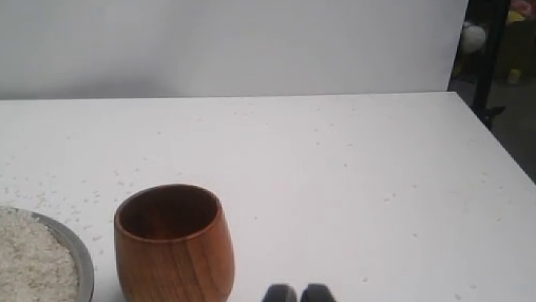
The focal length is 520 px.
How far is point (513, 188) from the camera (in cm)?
51.7
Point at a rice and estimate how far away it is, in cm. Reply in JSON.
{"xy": [15, 277], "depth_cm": 36.1}
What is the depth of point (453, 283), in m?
0.398
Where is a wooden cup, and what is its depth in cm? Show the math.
Position in the image: (175, 259)
Edges: (116, 263), (232, 248)
Size in pixels = √((232 - 116)² + (263 - 248)²) = 117 px
Real size ≈ 7.4 cm
Distance = focal length × real size / size in pixels = 520 × 7.4 / 117 = 32.9 cm
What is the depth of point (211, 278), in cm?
33.2
